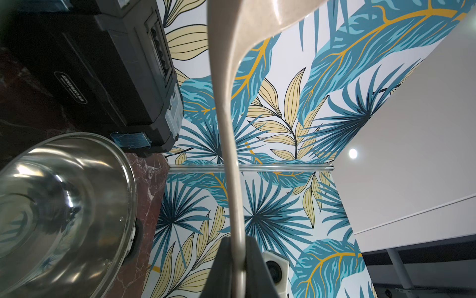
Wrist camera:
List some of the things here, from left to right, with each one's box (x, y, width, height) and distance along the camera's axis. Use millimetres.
1. stainless steel bowl: [0, 133, 137, 165], 335 mm
2. black toolbox: [2, 0, 181, 155], 260 mm

